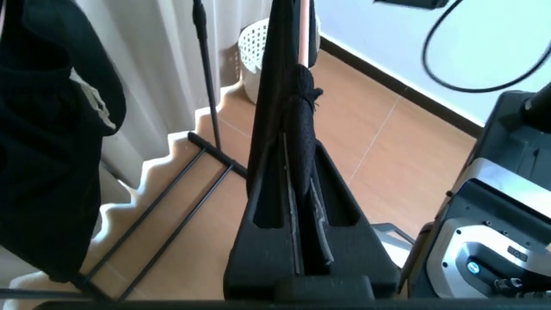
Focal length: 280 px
Question: What's the range from the camera to the spot at (64, 18)?
(a) 55 cm
(b) 96 cm
Answer: a

Question: What's the range from the camera to the spot at (107, 272)?
(a) 54 cm
(b) 26 cm
(c) 111 cm
(d) 13 cm
Answer: c

Question: What's the range from the camera to the spot at (230, 187)?
(a) 290 cm
(b) 132 cm
Answer: b

Question: What's the range from the camera to the spot at (123, 192)?
(a) 117 cm
(b) 69 cm
(c) 197 cm
(d) 41 cm
Answer: a

Question: What's the range from the camera to the spot at (259, 27)?
(a) 86 cm
(b) 142 cm
(c) 52 cm
Answer: b

Question: What's the range from the camera to the spot at (188, 37)?
(a) 66 cm
(b) 105 cm
Answer: b

